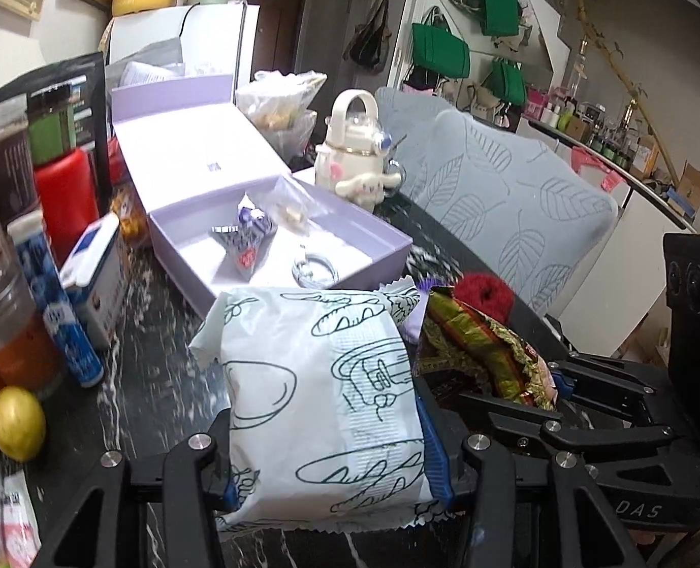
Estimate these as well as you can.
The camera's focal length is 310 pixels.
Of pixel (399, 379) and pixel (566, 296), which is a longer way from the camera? pixel (566, 296)
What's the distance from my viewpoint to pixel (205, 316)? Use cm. 26.4
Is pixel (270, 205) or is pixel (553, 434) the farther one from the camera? pixel (270, 205)
